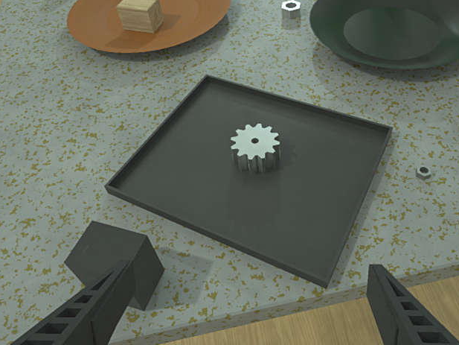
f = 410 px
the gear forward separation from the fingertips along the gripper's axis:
23.6 cm
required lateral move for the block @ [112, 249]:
left
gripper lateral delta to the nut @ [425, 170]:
right by 15.7 cm
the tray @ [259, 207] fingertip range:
21.3 cm
